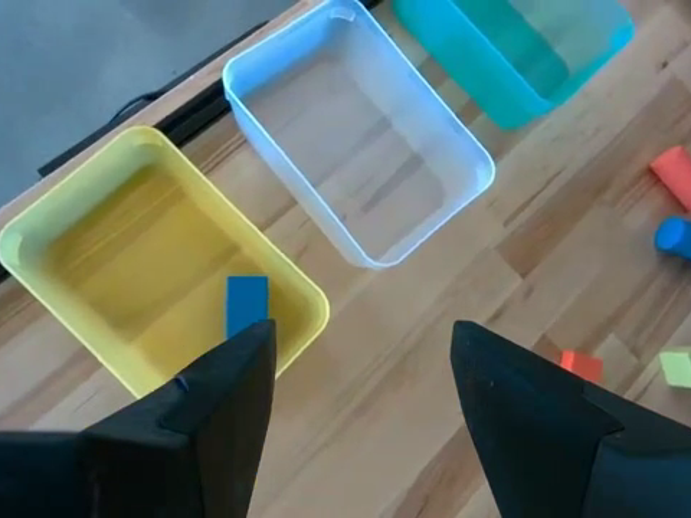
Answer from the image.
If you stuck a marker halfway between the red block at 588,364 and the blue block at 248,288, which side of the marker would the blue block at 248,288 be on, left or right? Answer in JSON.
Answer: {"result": "left"}
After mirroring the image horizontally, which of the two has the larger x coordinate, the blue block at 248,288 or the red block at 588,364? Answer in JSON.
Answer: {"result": "the blue block"}
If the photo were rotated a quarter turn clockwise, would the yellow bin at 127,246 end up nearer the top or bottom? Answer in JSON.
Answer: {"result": "top"}
